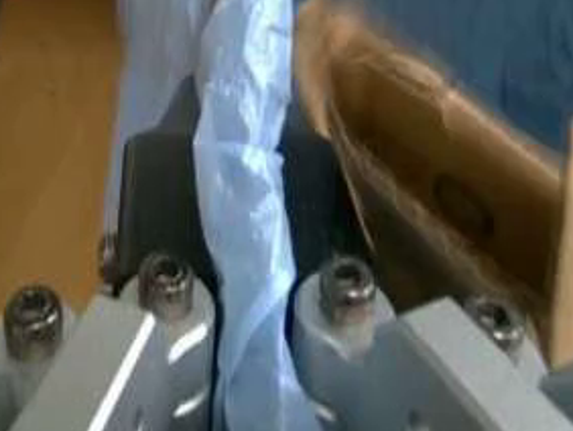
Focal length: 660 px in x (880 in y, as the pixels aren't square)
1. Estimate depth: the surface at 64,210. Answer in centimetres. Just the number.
96.7
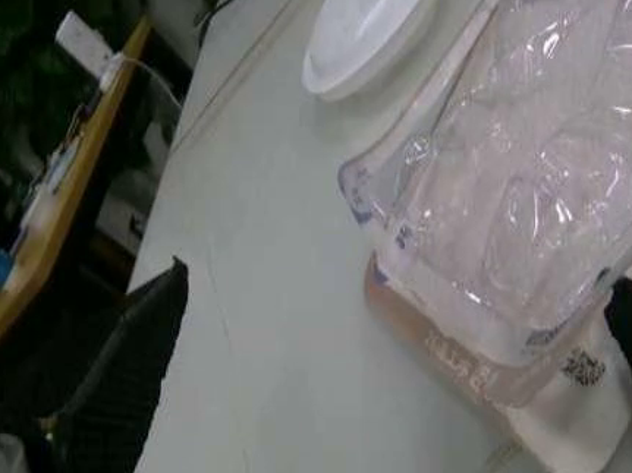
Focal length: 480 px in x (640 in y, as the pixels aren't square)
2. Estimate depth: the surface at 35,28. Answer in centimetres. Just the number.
215.4
